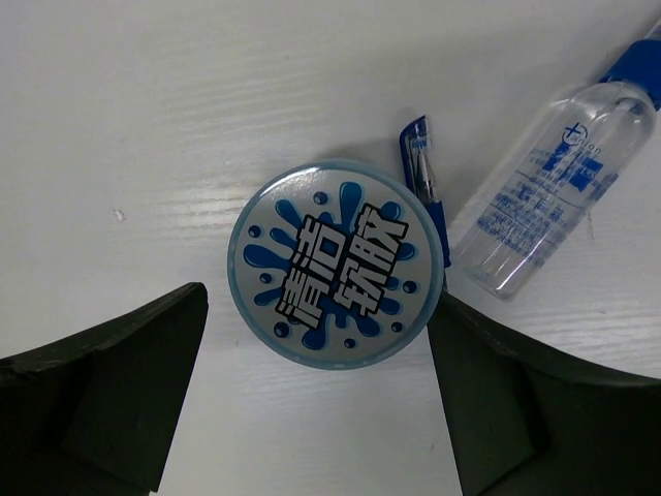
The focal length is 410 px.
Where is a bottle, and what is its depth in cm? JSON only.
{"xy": [568, 164], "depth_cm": 15.0}
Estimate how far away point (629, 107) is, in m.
0.146
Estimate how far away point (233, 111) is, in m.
0.177
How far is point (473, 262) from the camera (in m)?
0.173
